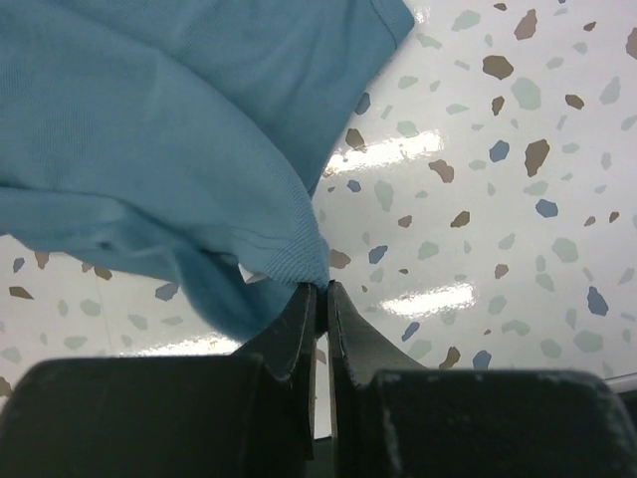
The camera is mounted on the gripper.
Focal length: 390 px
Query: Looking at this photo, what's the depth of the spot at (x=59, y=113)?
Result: I'd say 25.7 cm.
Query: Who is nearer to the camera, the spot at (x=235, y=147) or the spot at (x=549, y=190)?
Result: Should be the spot at (x=235, y=147).
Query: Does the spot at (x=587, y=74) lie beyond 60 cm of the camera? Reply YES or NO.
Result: NO
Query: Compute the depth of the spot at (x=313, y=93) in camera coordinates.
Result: 26.1 cm, roughly.
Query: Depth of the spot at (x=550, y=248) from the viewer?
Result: Close to 26.8 cm.
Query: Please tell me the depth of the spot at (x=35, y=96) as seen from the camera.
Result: Looks like 25.7 cm.
